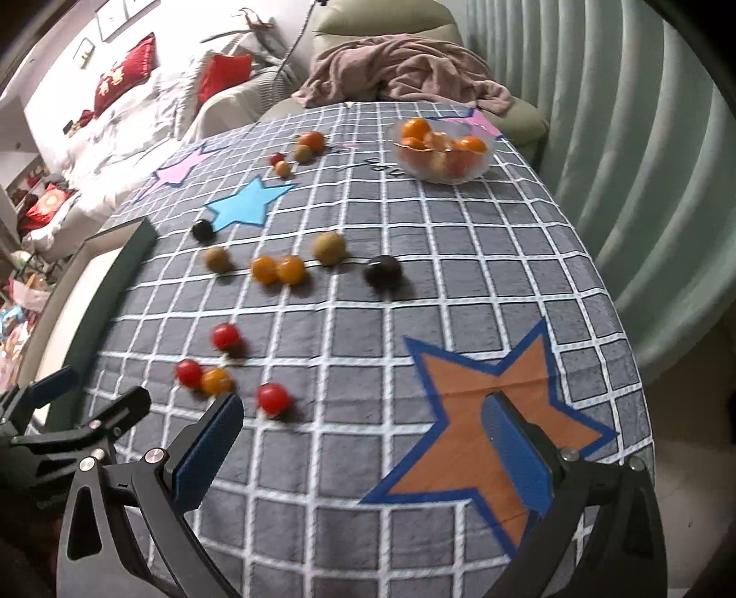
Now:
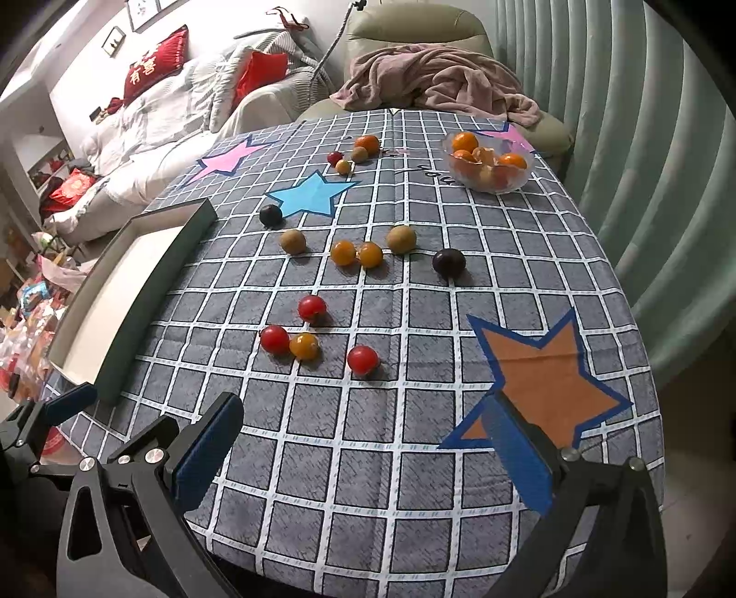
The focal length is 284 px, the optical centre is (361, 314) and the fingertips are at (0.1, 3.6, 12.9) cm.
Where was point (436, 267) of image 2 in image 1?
[367, 279]
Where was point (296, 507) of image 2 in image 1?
[217, 552]
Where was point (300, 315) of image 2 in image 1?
[215, 345]
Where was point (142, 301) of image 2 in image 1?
[86, 329]
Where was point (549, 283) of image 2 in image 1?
[512, 288]
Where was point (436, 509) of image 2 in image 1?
[359, 569]
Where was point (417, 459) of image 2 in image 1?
[335, 515]
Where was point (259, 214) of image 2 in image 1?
[193, 229]
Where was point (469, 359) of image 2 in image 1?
[403, 394]
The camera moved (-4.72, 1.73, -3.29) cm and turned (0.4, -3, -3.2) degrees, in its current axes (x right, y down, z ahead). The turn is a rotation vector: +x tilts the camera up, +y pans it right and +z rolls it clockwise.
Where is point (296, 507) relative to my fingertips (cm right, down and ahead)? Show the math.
Match in image 1: (217, 552)
Lens distortion: too large to triangulate
Depth ~ 14.5 cm
Right of the camera ~ -4.1 cm
Down from the camera ~ 12.1 cm
Offset = (right, down, depth) - fingertips = (-4.1, 12.1, 14.5) - (0.1, 3.6, 12.9) = (-4.2, 8.5, 1.6) cm
Would the fingertips close on that exact spot? no
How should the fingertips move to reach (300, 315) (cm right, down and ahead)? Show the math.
Match in image 1: (215, 345)
Lens distortion: too large to triangulate
Depth ~ 21.7 cm
Right of the camera = (x - centre x) * depth / focal length = (300 - 361) * 21.7 / 284 = -4.7 cm
Down from the camera = (y - centre y) * depth / focal length = (315 - 314) * 21.7 / 284 = 0.1 cm
Offset = (right, down, depth) - fingertips = (-4.7, 0.1, 21.7) - (0.1, 3.6, 12.9) = (-4.8, -3.5, 8.8) cm
Would the fingertips close on that exact spot? no
